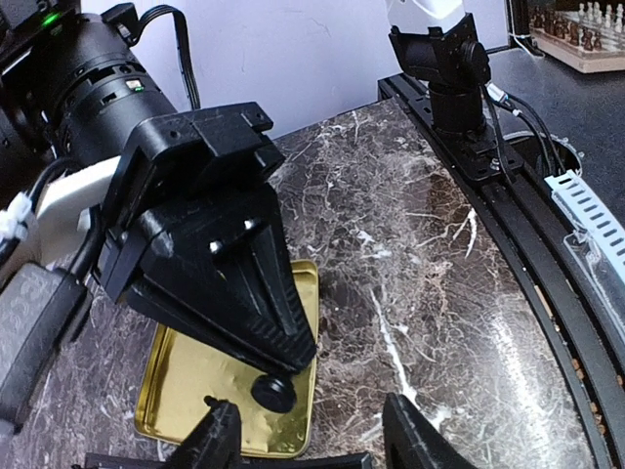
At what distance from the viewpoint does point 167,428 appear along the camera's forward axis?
0.824 feet

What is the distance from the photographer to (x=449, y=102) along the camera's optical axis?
0.314m

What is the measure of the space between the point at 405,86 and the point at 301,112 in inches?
7.32

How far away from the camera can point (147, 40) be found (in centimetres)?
43.1

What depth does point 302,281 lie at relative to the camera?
0.308m

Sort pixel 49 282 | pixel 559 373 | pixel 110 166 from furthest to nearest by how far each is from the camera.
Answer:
pixel 559 373 > pixel 110 166 > pixel 49 282

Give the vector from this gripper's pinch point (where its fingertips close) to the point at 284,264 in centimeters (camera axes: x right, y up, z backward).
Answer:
(-1.1, 4.2, -5.3)

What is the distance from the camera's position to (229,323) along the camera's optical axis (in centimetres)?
11.7

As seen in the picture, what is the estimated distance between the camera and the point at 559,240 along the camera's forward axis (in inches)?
9.18

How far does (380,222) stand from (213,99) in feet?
1.217

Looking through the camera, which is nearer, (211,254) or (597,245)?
(211,254)

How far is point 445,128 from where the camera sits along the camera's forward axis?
0.346 meters

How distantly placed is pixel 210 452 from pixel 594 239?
31.5 centimetres

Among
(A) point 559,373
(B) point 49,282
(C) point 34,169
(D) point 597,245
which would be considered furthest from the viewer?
(D) point 597,245

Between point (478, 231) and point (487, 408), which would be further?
point (478, 231)

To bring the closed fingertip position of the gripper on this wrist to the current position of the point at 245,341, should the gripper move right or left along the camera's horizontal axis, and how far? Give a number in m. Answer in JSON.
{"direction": "left", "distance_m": 0.025}

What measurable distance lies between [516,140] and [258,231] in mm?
336

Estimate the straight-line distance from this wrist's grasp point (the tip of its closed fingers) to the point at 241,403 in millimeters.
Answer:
184

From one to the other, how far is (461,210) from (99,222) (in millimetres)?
296

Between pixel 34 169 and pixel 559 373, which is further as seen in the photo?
pixel 559 373

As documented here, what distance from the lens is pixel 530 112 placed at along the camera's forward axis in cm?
33.1

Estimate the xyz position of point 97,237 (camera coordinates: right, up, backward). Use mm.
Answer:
(-74, -1, -105)

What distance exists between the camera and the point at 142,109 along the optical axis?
11.7 cm

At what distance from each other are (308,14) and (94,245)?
49.1 centimetres

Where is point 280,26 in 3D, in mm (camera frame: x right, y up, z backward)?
(-37, 324, -452)

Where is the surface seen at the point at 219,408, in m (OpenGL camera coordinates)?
(-0.023, -0.048, -0.082)

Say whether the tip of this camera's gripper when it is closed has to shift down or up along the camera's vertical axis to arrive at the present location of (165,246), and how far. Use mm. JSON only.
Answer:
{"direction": "up", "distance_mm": 51}
